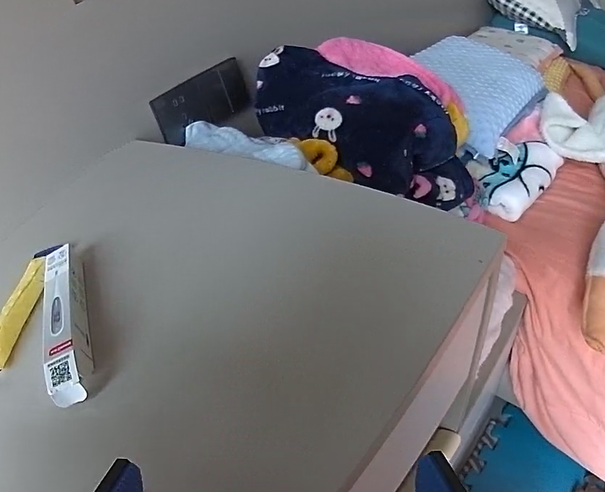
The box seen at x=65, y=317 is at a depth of 29cm.
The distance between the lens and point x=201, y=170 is 47cm.
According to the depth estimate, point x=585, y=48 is 129cm from the camera.
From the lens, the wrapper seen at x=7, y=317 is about 32cm away.
